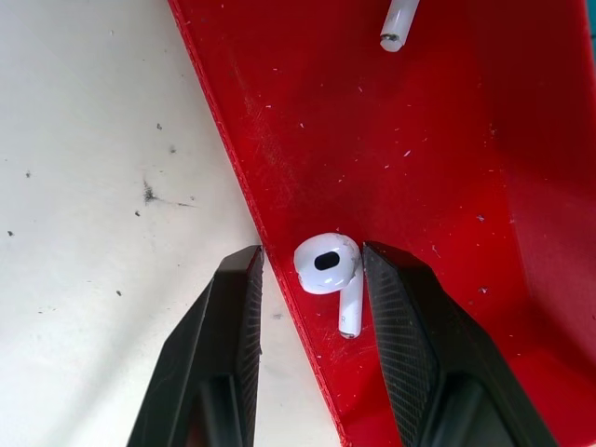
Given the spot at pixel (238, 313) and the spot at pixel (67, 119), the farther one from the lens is the spot at pixel (67, 119).
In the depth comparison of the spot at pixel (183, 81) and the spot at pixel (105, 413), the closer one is the spot at pixel (183, 81).
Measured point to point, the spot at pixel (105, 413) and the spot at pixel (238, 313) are 8.8 centimeters apart.
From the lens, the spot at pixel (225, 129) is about 9.8 centimeters away.
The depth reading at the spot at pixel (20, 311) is 11.1 centimeters.
